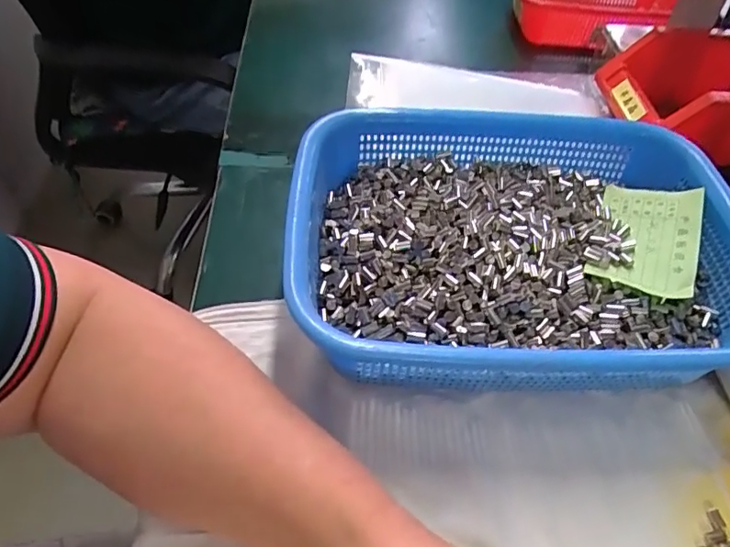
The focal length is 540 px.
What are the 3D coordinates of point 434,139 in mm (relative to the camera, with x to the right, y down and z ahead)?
(51, -99, 392)

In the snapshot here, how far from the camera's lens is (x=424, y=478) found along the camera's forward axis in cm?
29.0

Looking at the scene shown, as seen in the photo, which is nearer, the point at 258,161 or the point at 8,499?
the point at 258,161

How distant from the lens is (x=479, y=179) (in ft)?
1.263

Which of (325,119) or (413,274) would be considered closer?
(413,274)

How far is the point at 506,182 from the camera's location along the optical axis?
387mm

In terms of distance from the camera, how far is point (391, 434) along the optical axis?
12.06 inches

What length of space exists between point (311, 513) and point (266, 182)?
284 millimetres

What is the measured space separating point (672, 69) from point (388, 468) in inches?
18.12

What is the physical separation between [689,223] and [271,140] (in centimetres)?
32.8

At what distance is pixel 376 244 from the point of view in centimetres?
34.3

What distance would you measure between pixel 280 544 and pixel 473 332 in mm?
147

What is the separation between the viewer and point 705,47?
48.4cm

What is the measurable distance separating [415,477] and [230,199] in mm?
248

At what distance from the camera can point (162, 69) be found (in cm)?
83.0

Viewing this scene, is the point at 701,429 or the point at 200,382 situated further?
the point at 701,429

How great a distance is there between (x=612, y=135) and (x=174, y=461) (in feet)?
1.170

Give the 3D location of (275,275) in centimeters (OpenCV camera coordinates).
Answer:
(-6.1, 0.2, 37.2)

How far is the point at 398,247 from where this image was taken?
1.128 feet

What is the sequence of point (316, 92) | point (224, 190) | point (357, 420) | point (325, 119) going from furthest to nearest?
point (316, 92), point (224, 190), point (325, 119), point (357, 420)

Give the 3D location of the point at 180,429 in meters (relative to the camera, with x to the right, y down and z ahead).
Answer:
(-0.081, 0.069, 0.240)

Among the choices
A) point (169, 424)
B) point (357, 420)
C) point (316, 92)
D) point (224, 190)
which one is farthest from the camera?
point (316, 92)

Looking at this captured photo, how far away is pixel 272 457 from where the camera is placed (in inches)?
9.24
